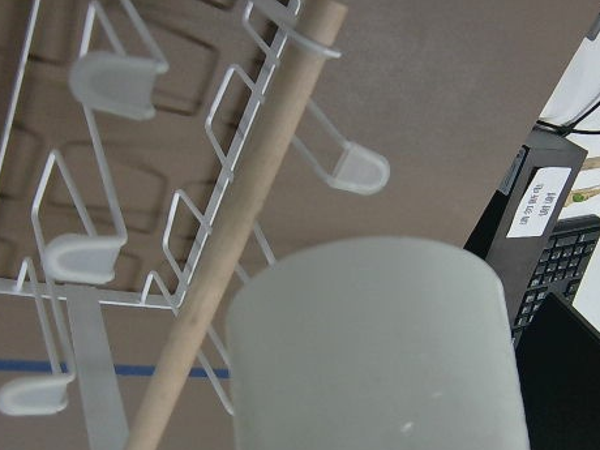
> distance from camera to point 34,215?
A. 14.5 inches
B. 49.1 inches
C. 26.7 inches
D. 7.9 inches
A
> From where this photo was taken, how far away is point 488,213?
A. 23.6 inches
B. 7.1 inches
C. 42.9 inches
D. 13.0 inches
A
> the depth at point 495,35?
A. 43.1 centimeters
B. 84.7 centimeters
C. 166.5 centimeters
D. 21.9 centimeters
A
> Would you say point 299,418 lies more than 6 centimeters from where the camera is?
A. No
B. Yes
B
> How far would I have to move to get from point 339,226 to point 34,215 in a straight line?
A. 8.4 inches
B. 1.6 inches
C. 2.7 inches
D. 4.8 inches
A
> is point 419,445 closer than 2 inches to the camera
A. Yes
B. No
B
